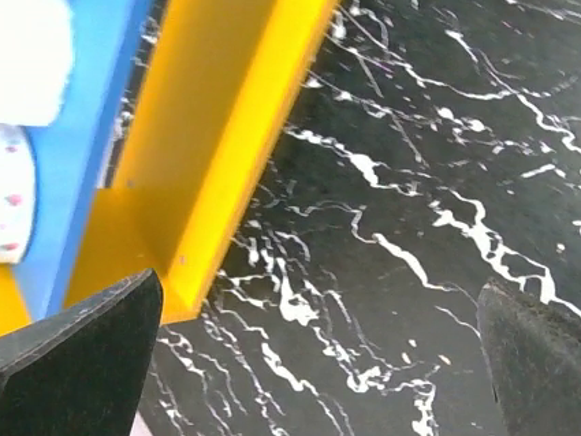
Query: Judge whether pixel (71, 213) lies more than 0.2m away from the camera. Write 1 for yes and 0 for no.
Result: 1
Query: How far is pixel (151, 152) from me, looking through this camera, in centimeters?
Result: Maybe 55cm.
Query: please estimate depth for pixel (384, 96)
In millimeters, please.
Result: 347mm, roughly.
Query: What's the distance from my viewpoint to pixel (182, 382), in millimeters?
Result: Depth: 536mm.
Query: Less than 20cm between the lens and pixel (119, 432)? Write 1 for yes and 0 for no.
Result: 1
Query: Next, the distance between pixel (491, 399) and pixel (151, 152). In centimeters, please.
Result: Looks like 40cm.
